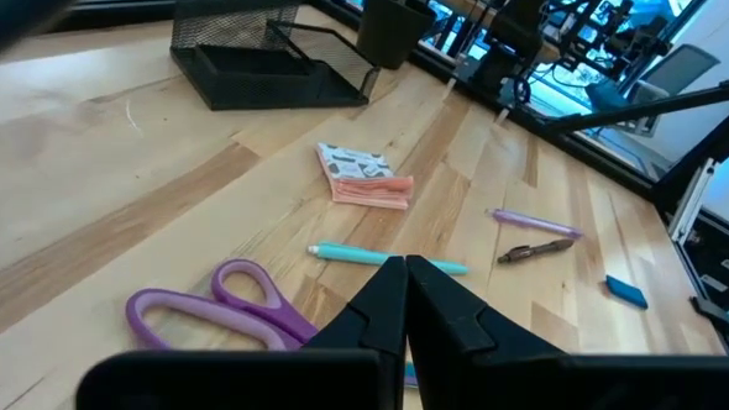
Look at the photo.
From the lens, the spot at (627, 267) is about 18.5 in away.
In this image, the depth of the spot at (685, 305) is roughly 17.9 in.
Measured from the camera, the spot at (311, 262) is 11.1 in away.
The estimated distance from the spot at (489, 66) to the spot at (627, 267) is 15.9 in.
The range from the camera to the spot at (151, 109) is 13.3 in.
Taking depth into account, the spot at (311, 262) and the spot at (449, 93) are 19.7 in apart.
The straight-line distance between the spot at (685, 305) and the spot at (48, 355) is 23.0 in.
